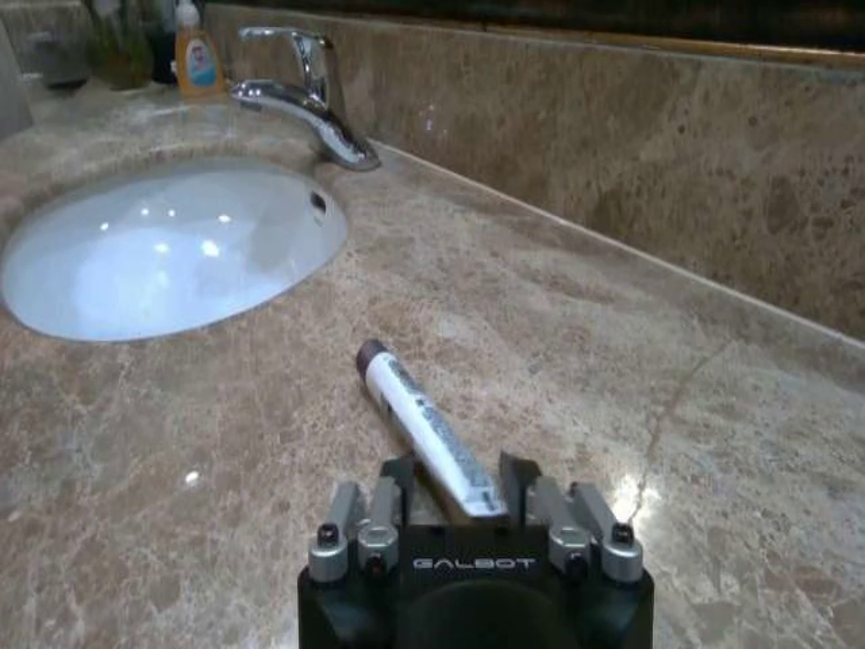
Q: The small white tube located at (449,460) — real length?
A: 0.111 metres.
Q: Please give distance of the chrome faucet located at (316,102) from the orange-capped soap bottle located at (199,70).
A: 0.530 metres.
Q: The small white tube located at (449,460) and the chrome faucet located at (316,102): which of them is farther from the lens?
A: The chrome faucet.
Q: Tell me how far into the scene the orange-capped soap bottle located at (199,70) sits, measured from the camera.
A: 0.916 metres.
